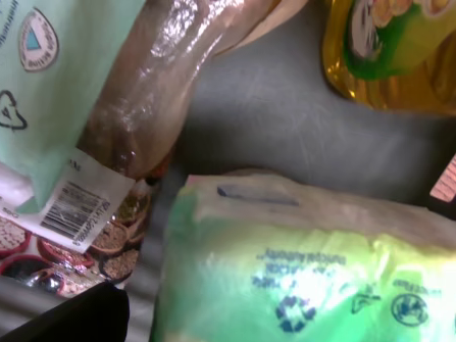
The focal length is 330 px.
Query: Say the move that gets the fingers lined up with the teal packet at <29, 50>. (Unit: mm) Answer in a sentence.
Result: To point right at the teal packet at <29, 50>, I need to shift 52 millimeters left and 67 millimeters up.
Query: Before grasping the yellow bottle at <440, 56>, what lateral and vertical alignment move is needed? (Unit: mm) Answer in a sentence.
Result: To center the yellow bottle at <440, 56> on the tool axis, the gripper moves 44 millimeters right and 65 millimeters up.
